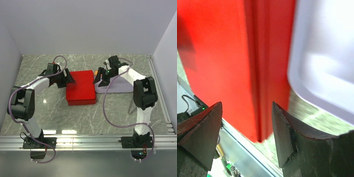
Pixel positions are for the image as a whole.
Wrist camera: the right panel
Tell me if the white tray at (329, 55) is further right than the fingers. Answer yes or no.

Yes

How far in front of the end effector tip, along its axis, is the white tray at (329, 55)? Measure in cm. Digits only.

3.7

